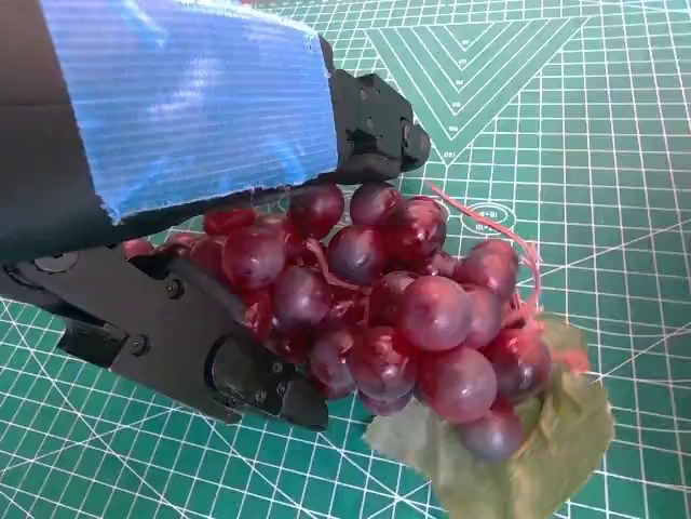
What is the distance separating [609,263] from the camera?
17.3 cm

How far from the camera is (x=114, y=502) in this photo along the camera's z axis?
0.158m

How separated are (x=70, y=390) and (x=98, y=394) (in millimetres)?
15

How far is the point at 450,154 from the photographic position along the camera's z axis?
0.727ft

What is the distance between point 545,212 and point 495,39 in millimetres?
143

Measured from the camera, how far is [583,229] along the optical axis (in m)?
0.183

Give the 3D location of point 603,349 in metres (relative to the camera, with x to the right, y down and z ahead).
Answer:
(0.096, 0.032, 0.155)

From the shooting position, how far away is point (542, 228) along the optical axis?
0.187 metres

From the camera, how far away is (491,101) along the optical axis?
238 millimetres

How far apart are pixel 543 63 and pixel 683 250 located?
13.8 centimetres

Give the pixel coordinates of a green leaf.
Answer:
[528, 454]

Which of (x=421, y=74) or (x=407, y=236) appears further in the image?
(x=421, y=74)

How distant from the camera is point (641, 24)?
0.814 ft

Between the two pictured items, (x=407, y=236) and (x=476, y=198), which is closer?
(x=407, y=236)

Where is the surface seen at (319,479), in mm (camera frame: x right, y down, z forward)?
(-9, 77, 149)

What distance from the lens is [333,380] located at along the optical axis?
0.123 metres

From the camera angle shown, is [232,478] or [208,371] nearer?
[208,371]

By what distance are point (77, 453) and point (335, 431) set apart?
107mm
